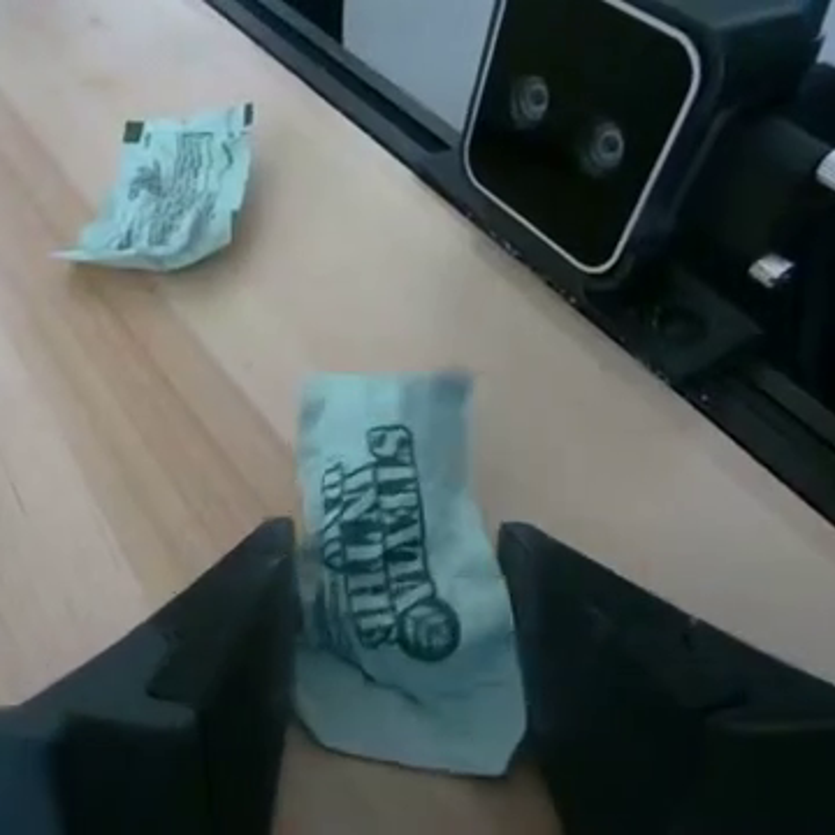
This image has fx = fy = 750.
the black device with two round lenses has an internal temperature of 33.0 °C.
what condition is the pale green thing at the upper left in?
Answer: crumpled and creased
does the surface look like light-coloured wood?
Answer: yes, it looks like light-coloured wood.
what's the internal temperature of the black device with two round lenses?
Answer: its internal temperature is 33.0 °C.
How far is the Stevia packet seen at (388,569) from where the picture was taken? No need to be exact. Say it as you would aloud.
Answer: Ten centimetres
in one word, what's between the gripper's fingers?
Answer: packet
